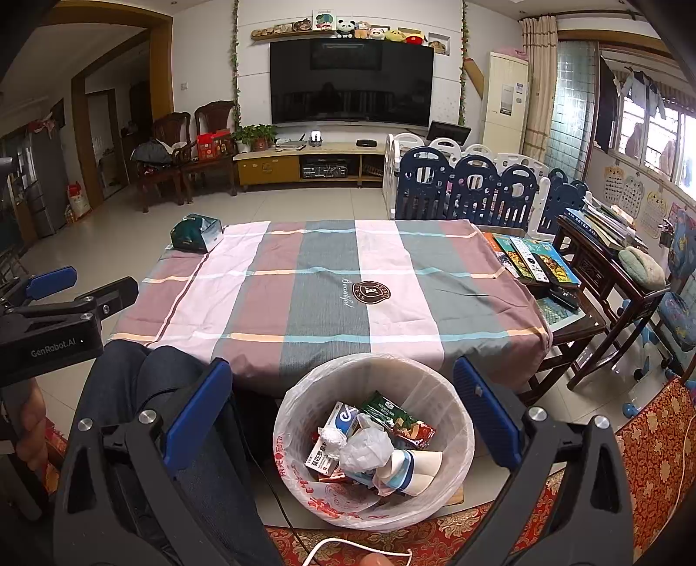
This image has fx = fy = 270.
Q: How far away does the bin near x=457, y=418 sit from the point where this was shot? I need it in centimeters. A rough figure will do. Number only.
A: 34
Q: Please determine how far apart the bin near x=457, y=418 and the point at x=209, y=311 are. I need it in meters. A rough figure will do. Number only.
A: 0.51
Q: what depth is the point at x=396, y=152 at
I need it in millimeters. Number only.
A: 1605
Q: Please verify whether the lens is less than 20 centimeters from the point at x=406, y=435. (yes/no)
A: No.
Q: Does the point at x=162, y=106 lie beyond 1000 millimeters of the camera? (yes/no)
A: Yes.
